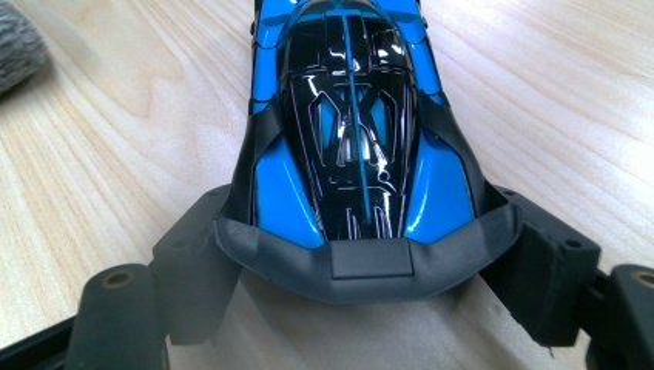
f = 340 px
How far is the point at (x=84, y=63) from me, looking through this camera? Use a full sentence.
From the viewpoint of this photo, the point at (x=84, y=63) is 15 cm away.
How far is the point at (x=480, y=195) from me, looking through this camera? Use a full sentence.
From the viewpoint of this photo, the point at (x=480, y=195) is 7 cm away.
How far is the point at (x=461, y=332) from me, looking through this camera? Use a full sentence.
From the viewpoint of this photo, the point at (x=461, y=332) is 9 cm away.
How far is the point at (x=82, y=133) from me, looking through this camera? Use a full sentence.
From the viewpoint of this photo, the point at (x=82, y=133) is 13 cm away.
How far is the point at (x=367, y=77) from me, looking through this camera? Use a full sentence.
From the viewpoint of this photo, the point at (x=367, y=77) is 9 cm away.
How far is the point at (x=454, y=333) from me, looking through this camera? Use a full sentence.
From the viewpoint of this photo, the point at (x=454, y=333) is 9 cm away.
